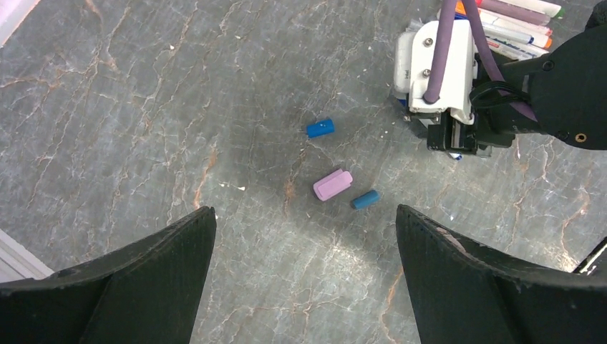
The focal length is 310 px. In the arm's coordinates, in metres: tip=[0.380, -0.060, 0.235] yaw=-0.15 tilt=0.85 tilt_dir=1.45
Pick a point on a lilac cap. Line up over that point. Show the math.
Lilac cap: at (336, 182)
Where the gripper would land: (312, 182)
Offset right in the image ≈ 0.027 m
Offset up in the image ≈ 0.001 m
Image right, in the arm's axes = (cos(yaw), sin(yaw)) = (cos(-0.15), sin(-0.15)) = (0.989, -0.149)
Image up, in the arm's axes = (-sin(yaw), cos(yaw)) = (0.149, 0.989)
Move = offset right × image right + offset up × image up = 0.027 × (0.989, -0.149) + 0.001 × (0.149, 0.989) = (0.027, -0.003) m
Goal = tip + move = (0.380, -0.060) + (0.027, -0.003) = (0.407, -0.063) m
Length of the move = √(0.027² + (-0.003)²) = 0.027 m
Lined up before moving (within 0.02 m)? 0.027 ≥ 0.02, so no
